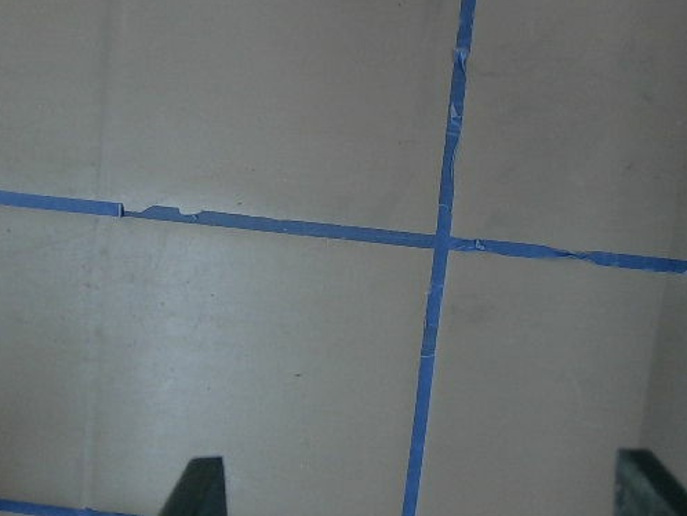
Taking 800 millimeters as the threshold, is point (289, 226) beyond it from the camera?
no
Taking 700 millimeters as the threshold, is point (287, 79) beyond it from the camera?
no
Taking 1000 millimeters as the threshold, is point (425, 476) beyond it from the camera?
no
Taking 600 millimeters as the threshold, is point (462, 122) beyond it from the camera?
no
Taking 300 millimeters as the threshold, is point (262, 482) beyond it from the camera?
yes
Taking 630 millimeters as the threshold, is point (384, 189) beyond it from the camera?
no
